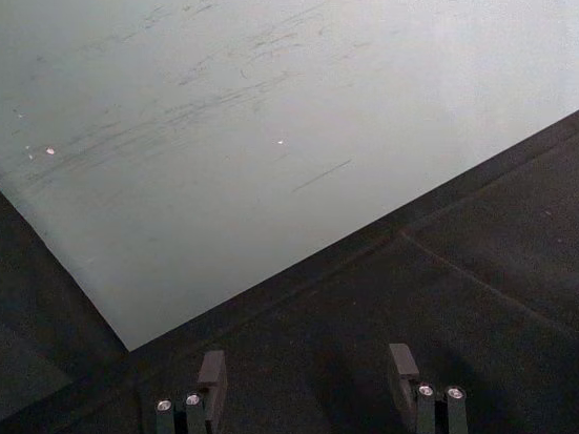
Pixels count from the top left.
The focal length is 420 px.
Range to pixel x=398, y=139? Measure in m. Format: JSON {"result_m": 0.792}
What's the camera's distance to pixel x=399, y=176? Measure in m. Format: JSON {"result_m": 0.822}
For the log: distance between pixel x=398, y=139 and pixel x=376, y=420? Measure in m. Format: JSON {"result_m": 0.612}
